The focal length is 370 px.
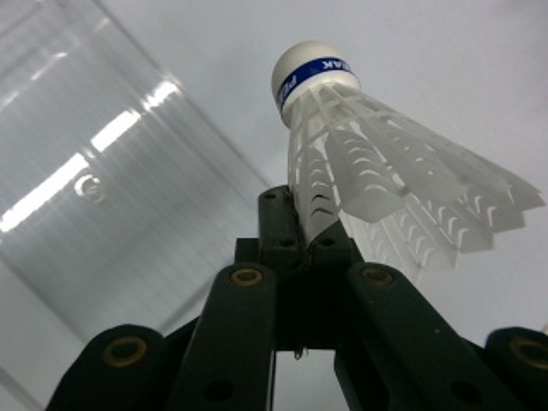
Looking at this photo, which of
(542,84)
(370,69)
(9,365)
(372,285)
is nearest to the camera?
(372,285)

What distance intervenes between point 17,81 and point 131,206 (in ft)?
0.373

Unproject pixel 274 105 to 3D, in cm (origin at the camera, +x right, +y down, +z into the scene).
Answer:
(0.0, -7.4, 27.4)

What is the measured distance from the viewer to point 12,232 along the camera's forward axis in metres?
0.236

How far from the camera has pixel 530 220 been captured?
30.8cm

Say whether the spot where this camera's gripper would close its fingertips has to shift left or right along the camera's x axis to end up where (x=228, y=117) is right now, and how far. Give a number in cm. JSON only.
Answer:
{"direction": "left", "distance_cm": 3.7}

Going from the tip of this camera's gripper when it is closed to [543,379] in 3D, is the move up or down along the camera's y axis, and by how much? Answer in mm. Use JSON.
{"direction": "down", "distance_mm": 17}

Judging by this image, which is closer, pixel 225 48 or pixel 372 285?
pixel 372 285

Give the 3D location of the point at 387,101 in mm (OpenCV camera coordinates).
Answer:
(87, -80, 291)

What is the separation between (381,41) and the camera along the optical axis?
29.3cm

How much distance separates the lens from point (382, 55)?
293 mm

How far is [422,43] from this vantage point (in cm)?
29.9

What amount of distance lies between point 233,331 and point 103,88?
0.802 feet

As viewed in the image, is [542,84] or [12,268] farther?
[542,84]

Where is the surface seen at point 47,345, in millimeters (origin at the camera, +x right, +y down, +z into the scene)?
(-150, 92, 236)

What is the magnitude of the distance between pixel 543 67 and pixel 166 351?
0.380 metres

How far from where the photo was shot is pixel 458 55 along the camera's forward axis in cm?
30.5

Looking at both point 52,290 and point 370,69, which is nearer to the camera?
point 52,290

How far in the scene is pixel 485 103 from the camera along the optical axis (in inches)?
12.06

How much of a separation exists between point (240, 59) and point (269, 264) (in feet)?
0.735

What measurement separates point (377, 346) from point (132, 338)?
4.0 centimetres

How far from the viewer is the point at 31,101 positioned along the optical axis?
0.796 feet

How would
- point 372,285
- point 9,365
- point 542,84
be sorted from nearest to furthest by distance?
point 372,285 → point 9,365 → point 542,84

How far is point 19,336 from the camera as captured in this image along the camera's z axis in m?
0.233

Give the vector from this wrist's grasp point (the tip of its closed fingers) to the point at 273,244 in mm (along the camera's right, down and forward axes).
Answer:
(-4, 1, -28)

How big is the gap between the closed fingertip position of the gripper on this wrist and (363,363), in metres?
0.050

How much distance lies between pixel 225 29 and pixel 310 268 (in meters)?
0.239
